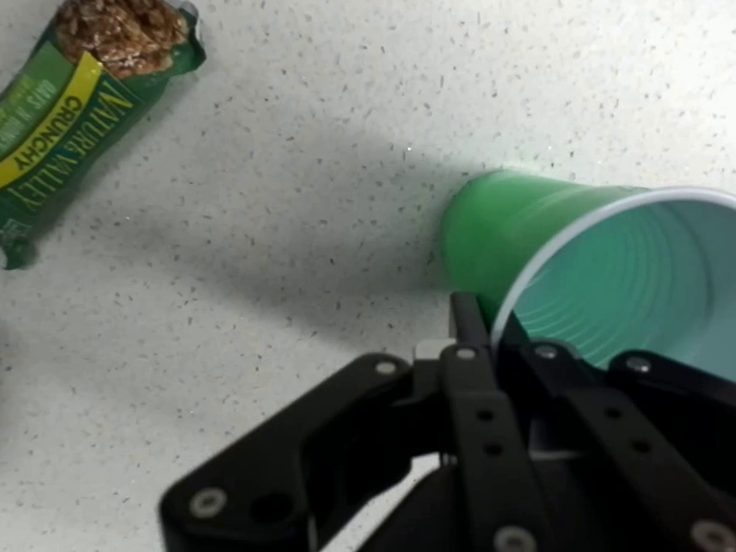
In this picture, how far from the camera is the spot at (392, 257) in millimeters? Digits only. 266
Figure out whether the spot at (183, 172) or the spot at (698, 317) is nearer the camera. spot at (698, 317)
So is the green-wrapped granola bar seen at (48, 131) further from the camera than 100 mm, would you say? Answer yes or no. yes
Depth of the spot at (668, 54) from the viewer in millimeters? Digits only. 241
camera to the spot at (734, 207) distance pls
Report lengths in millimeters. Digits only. 152
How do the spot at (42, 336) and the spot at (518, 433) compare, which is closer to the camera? spot at (518, 433)
